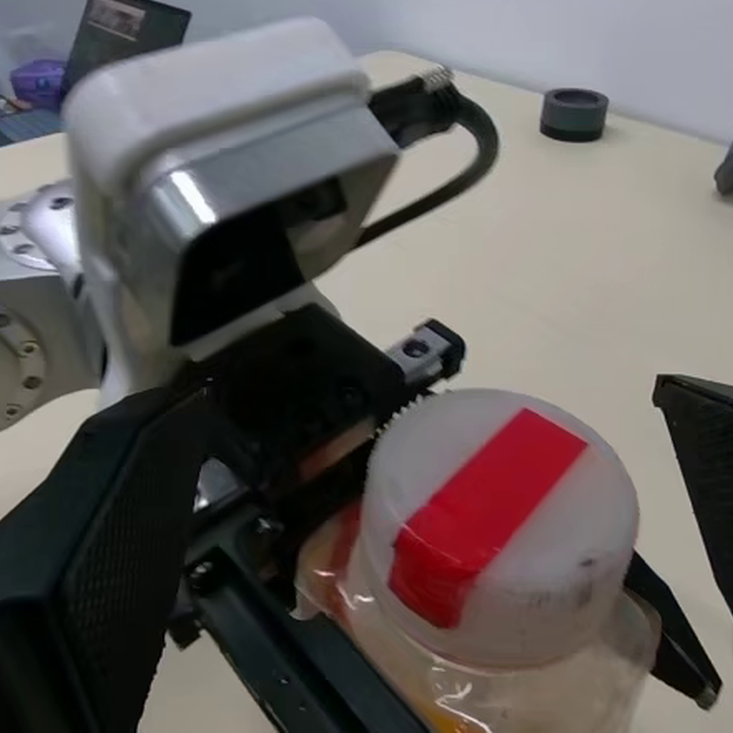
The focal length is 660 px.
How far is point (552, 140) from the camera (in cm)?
64.9
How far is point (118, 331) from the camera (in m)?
0.124
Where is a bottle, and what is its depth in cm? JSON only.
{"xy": [487, 559], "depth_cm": 8.5}
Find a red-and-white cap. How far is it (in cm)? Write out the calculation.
Pixel: (497, 521)
Endpoints: (362, 510), (634, 547)
Size in pixels = √((634 - 362)² + (547 - 510)²) = 275 px
Actual size ≈ 3.8 cm
Distance = focal length · actual size / size in pixels = 660 · 3.8 / 275 = 9.1 cm
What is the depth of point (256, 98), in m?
0.092
